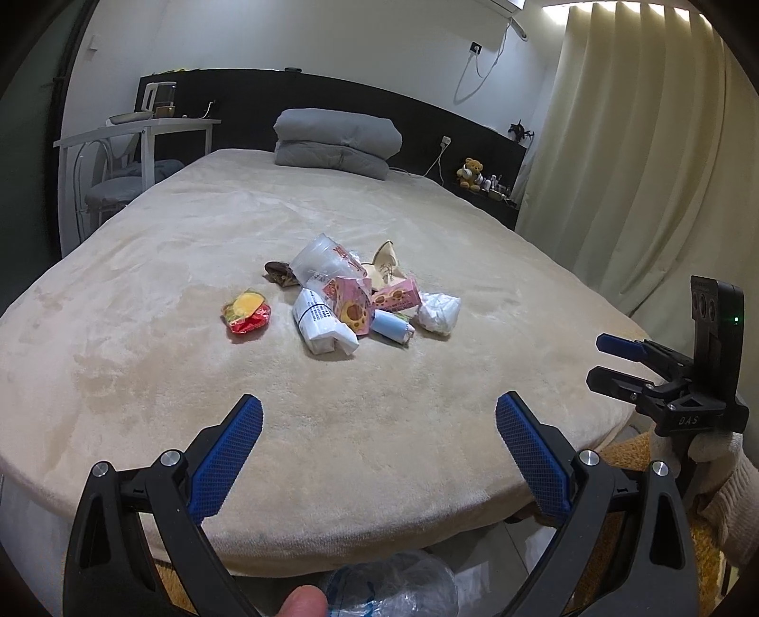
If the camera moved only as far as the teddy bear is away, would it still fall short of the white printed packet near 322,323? no
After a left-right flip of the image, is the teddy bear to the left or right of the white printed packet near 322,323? left
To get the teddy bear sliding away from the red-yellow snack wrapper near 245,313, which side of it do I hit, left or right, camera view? left
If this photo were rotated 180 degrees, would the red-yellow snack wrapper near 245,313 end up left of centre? no
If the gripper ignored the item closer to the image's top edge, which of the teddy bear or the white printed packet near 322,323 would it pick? the white printed packet
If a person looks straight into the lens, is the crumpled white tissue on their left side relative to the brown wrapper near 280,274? yes
